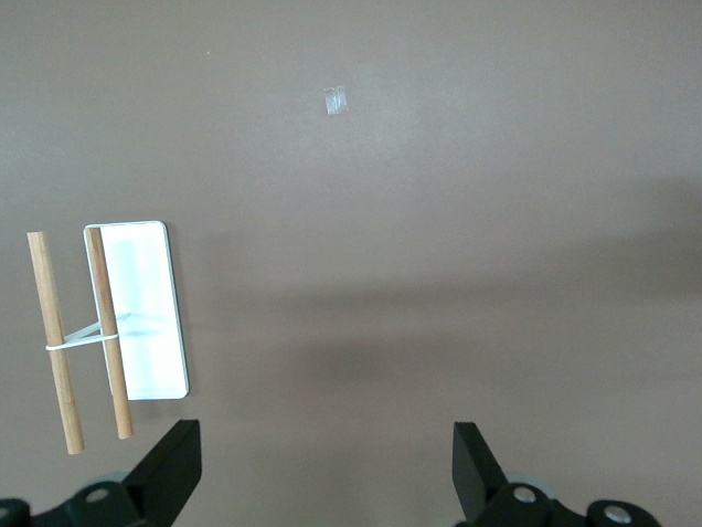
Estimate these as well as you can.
the small white tray located at (148, 319) camera depth	56.0 cm
the spot at (415, 195) depth	52.1 cm
the spot at (297, 468) depth from viewpoint	59.0 cm
3D dist the spot at (156, 94) to the spot at (415, 195)	33.8 cm
the spot at (156, 94) z distance from camera	52.0 cm
depth of the spot at (512, 168)	50.9 cm
